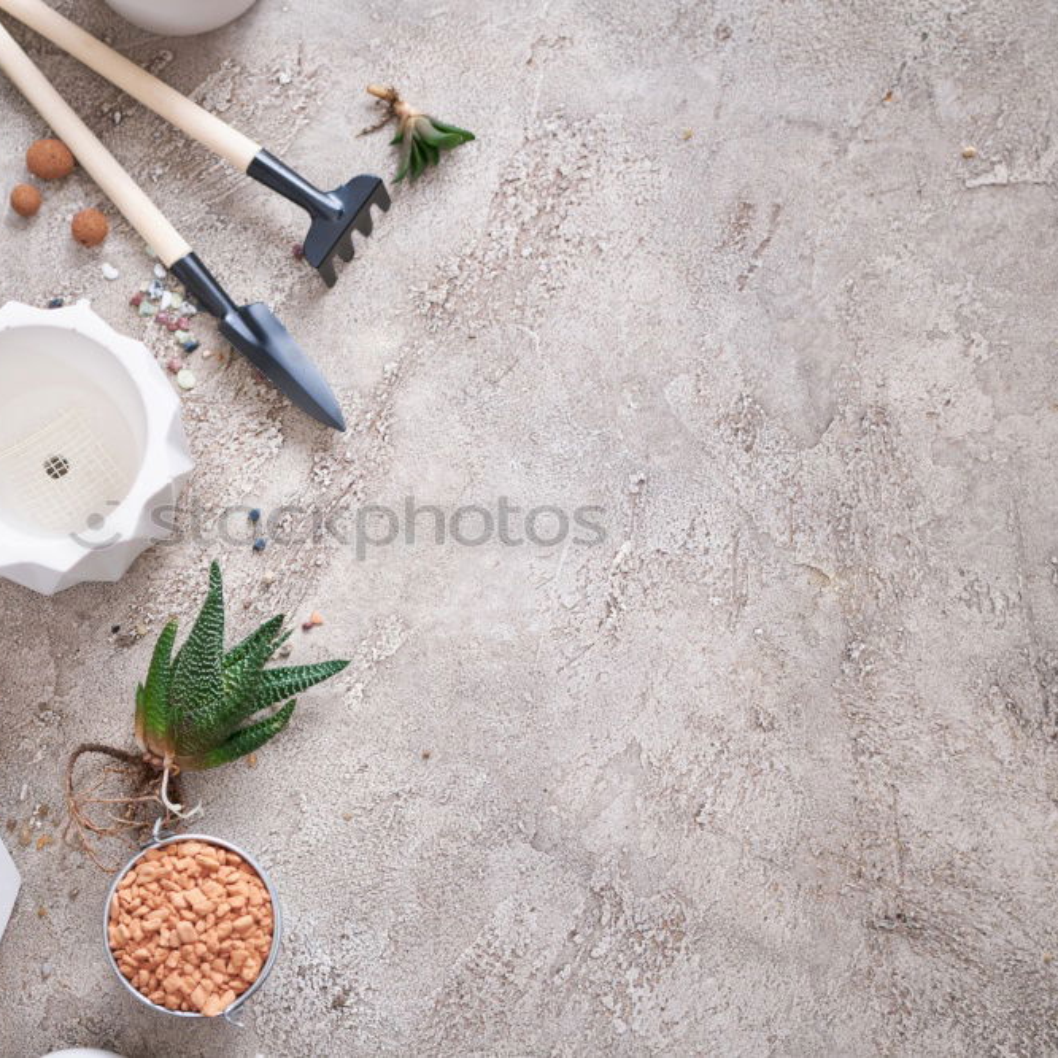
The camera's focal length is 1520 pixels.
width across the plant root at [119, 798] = 1.5in
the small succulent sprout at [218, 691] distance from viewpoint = 18.6in
